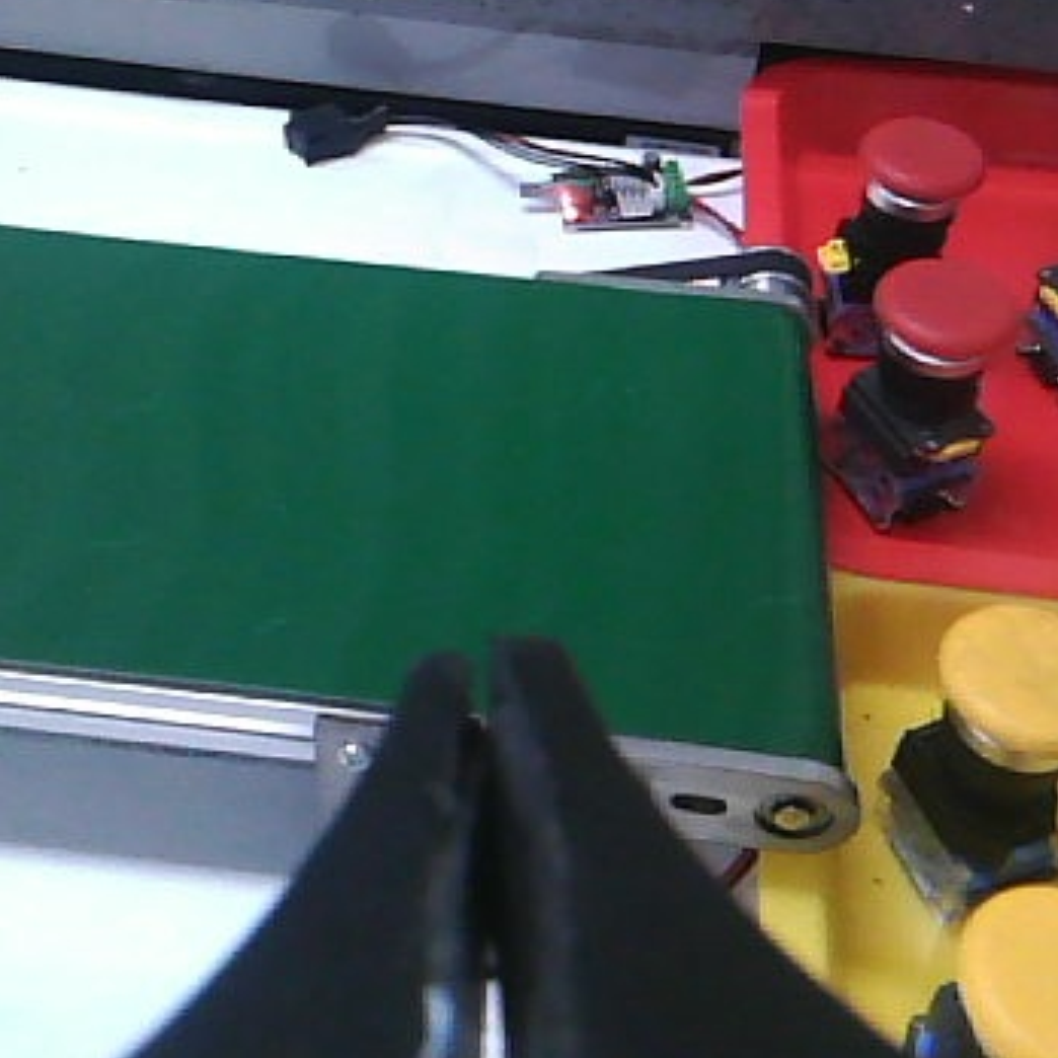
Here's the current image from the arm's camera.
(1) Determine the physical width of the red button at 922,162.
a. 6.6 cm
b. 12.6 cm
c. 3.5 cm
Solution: c.
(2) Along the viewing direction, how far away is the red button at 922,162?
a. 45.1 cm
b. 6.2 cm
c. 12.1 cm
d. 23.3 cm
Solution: a.
